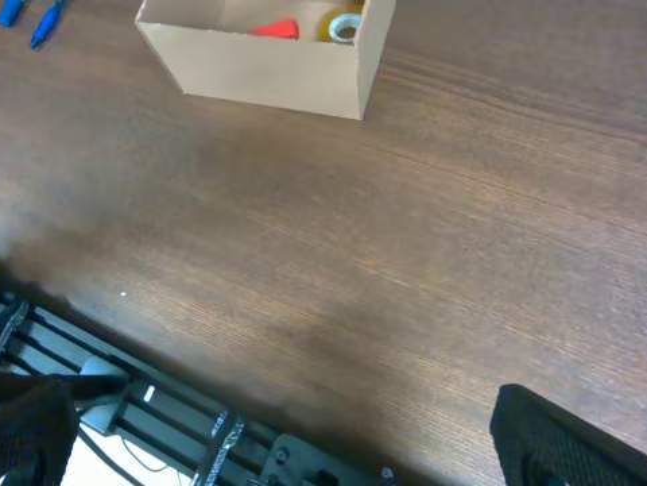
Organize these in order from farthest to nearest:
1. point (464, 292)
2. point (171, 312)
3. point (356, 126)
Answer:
point (356, 126)
point (171, 312)
point (464, 292)

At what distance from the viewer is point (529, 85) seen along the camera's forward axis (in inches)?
15.80

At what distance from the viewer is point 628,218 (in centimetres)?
35.8

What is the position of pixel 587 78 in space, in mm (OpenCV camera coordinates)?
(227, -142, 396)

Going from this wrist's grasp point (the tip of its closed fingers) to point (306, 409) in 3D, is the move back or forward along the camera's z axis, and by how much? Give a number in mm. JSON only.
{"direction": "forward", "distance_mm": 251}

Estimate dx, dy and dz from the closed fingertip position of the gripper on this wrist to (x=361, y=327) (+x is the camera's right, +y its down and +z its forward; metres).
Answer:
(0.039, 0.034, 0.265)

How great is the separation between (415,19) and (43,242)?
0.435 m

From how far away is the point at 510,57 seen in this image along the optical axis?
41.2cm

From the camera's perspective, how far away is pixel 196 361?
368 millimetres

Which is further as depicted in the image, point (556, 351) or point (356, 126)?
point (356, 126)

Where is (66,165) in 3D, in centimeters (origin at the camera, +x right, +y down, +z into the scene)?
(-27.5, -8.3, 44.3)

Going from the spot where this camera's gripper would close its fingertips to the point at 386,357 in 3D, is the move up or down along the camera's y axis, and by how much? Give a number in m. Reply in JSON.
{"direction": "down", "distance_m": 0.055}

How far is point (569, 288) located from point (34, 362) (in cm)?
44.9

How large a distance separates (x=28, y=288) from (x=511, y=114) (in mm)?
482

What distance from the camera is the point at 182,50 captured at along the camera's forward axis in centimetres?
36.3

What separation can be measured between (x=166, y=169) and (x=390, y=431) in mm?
312

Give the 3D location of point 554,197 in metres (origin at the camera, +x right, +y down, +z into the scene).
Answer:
(0.186, -0.037, 0.370)

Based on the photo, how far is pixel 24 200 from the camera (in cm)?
43.8

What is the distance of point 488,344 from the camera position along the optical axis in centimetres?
34.4

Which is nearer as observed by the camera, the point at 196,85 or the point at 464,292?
the point at 464,292

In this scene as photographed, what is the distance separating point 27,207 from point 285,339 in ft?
1.026

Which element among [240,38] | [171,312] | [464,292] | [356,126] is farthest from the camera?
[356,126]

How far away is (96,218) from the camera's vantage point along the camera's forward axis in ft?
1.379

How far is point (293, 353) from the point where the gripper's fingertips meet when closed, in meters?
0.272

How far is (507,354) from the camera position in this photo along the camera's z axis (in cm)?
34.0

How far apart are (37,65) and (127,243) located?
276 mm
